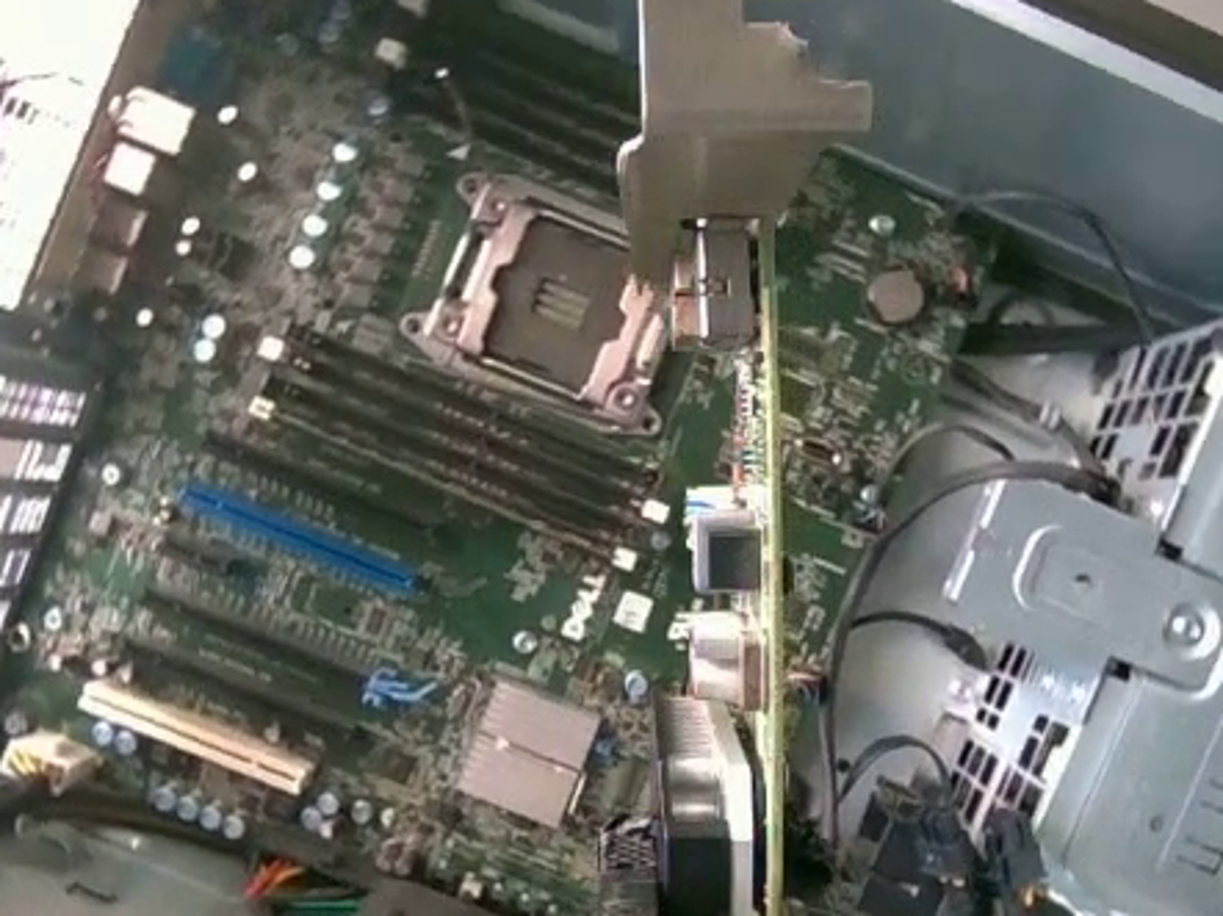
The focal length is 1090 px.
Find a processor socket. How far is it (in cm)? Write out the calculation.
Position in the image: (543, 319)
Edge pixels: (524, 395), (591, 207)
Span in pixels = √((591 - 524)² + (395 - 207)²) = 200 px
True span ≈ 7.4 cm
Depth = focal length × true span / span in pixels = 1090 × 7.4 / 200 = 40.3 cm
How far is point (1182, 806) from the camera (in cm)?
33.5
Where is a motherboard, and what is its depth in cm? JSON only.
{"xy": [366, 590], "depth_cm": 40.6}
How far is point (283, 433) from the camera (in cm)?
40.1
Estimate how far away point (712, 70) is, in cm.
12.8
